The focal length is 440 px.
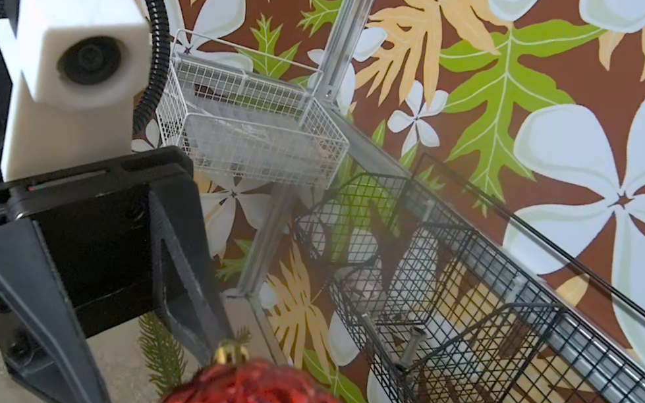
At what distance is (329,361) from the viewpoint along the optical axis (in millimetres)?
739

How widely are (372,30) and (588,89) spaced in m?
0.351

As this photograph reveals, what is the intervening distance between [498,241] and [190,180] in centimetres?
41.7

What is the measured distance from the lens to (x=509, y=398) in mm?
494

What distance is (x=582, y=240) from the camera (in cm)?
45.3

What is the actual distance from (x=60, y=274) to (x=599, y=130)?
0.458 m

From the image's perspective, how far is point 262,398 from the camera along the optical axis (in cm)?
8.2

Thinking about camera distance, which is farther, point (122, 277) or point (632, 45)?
point (632, 45)

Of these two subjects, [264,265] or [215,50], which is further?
[264,265]

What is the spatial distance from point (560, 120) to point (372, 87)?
297mm

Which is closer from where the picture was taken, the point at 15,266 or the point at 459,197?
the point at 15,266

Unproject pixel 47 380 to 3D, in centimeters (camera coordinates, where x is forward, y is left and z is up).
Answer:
(14.5, 9.9, -6.0)

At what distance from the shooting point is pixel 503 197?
0.520 meters

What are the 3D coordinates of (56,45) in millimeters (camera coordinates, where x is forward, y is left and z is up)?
(110, 73, 40)

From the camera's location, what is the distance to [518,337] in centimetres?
49.2

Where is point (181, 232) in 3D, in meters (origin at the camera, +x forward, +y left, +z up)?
(0.162, 0.054, -0.011)

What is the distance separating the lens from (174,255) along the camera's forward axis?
161 mm

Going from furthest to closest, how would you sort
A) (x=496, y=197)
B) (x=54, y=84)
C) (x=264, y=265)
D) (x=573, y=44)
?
(x=264, y=265)
(x=496, y=197)
(x=573, y=44)
(x=54, y=84)

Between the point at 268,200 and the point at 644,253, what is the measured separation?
59.9 centimetres

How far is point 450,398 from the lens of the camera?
21.72 inches

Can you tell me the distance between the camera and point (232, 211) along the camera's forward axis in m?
0.856

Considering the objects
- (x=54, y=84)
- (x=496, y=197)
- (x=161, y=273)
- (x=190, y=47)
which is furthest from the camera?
(x=190, y=47)

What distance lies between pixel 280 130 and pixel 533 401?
44.3cm
